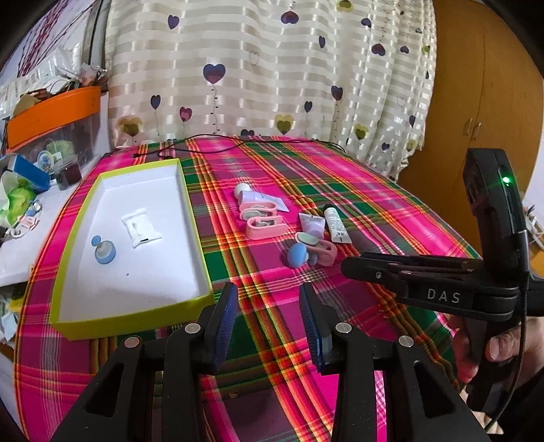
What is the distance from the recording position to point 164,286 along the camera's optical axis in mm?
171

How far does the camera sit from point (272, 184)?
1.172 feet

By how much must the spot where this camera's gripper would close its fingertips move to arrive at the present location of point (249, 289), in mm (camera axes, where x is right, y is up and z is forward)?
(-19, -16, 56)

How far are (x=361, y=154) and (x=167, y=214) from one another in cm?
93.6

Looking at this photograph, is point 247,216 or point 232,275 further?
point 247,216

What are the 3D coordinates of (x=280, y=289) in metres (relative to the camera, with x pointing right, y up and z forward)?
(0.009, -0.052, 0.190)

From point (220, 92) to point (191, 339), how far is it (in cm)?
63.9

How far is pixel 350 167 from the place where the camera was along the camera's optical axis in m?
0.51

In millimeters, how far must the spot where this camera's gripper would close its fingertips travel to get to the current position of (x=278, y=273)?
76

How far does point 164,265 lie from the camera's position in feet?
0.62

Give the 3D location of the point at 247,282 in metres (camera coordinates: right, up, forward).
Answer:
(-0.021, -0.046, 0.192)

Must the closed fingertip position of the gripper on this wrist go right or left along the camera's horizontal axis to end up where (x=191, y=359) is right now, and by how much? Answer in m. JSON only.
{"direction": "left", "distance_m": 0.028}

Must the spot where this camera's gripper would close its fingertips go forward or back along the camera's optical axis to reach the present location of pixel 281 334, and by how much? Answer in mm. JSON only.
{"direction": "forward", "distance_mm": 25}

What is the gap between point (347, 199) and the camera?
1.158 ft

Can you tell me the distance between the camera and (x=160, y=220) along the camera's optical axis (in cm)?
23.9

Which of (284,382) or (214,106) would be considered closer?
(284,382)

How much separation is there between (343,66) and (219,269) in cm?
86.2

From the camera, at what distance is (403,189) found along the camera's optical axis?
1.518 ft

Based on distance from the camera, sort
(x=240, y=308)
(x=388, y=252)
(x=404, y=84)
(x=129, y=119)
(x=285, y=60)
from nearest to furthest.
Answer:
(x=240, y=308) → (x=388, y=252) → (x=129, y=119) → (x=285, y=60) → (x=404, y=84)

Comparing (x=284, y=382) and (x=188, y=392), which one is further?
(x=284, y=382)

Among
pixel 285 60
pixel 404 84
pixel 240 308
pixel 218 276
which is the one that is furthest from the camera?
pixel 404 84

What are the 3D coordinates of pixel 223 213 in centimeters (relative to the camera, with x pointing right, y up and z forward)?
(-6.3, 2.7, 27.2)

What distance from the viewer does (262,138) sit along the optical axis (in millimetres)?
612

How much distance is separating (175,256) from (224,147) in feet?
1.27

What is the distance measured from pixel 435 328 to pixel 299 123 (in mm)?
728

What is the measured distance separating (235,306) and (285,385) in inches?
3.03

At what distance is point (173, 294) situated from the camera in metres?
0.17
